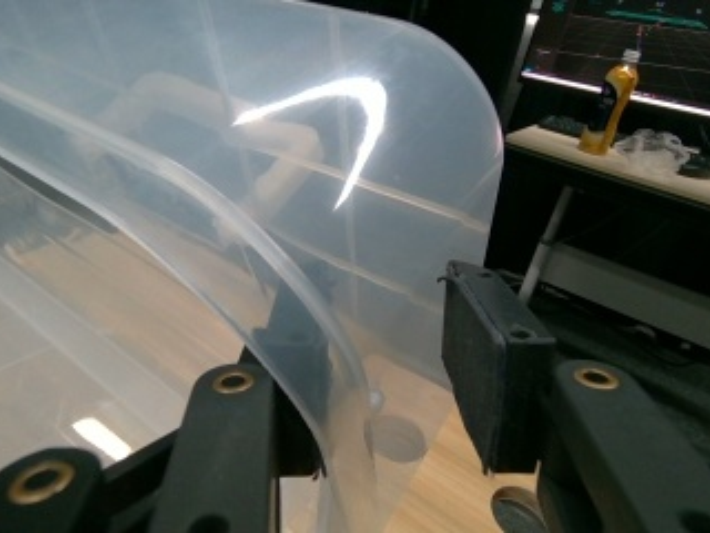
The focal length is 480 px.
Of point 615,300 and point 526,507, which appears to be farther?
point 615,300

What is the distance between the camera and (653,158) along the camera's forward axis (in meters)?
1.048

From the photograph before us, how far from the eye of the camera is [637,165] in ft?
3.445

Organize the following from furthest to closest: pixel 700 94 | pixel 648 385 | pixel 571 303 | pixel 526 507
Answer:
pixel 571 303, pixel 648 385, pixel 700 94, pixel 526 507

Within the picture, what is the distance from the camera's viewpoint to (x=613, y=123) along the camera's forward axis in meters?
1.099

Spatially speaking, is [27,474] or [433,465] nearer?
[27,474]

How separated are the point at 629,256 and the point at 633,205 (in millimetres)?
858

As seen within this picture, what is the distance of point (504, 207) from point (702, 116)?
2.576ft

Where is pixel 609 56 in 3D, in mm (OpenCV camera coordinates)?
(702, -581, 1337)

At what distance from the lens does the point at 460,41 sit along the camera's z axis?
1.644m

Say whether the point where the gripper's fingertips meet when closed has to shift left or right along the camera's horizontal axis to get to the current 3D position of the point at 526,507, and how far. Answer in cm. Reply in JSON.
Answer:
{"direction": "right", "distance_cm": 12.4}

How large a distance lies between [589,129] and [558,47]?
427 millimetres

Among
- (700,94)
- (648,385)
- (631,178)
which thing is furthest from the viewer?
(648,385)

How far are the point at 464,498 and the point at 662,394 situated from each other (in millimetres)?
1535

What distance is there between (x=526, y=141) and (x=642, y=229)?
0.793 metres

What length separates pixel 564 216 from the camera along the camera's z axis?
60.32 inches

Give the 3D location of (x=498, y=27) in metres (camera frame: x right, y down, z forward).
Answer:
(0.461, -0.770, 1.556)

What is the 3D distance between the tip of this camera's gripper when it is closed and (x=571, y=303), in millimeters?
2060

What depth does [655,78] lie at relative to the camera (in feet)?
4.250

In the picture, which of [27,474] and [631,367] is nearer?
[27,474]

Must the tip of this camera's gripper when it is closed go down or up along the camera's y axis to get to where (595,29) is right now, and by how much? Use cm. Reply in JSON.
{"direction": "up", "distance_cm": 66.1}

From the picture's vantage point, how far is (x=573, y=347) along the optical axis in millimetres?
1721

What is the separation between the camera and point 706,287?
1.617 metres

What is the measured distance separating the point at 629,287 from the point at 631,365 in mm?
372

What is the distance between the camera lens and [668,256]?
5.332ft

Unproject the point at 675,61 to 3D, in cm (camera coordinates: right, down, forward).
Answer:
(83.6, -53.6, 126.3)

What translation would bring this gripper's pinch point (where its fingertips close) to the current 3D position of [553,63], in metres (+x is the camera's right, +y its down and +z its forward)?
(0.576, -0.603, 1.306)
